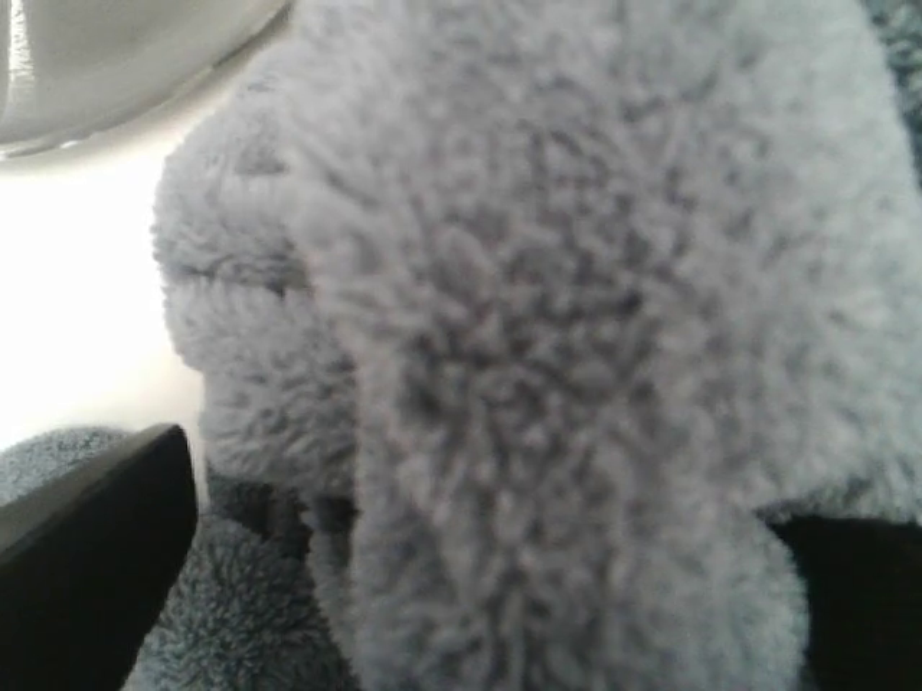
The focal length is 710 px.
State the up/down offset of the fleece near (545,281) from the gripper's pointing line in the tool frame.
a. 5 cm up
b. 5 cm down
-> a. 5 cm up
